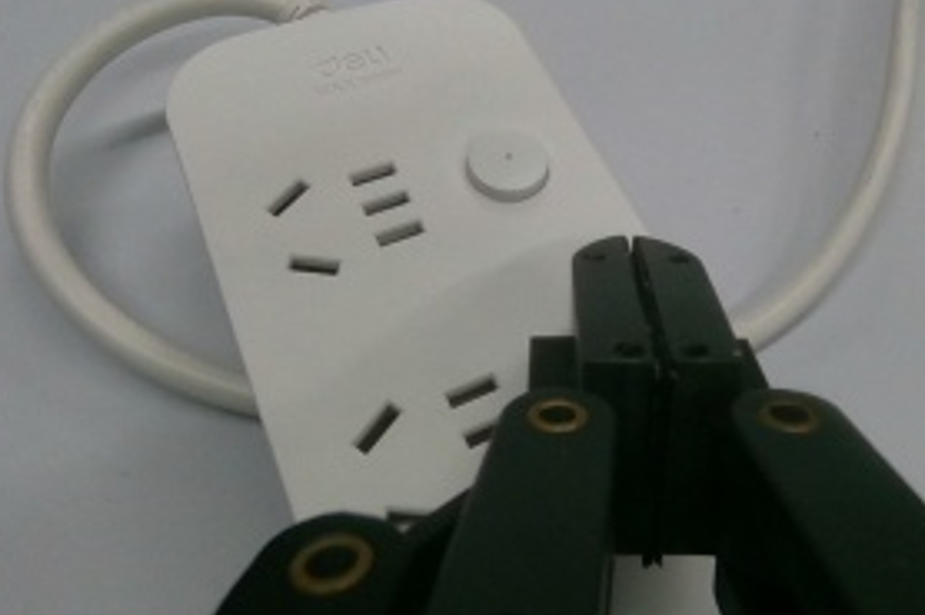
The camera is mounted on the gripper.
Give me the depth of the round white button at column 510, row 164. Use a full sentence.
Looking through the camera, the round white button at column 510, row 164 is about 12.5 cm away.

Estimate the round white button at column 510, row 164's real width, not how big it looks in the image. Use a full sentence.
A gripper closing on the round white button at column 510, row 164 needs an opening of about 1.4 cm.

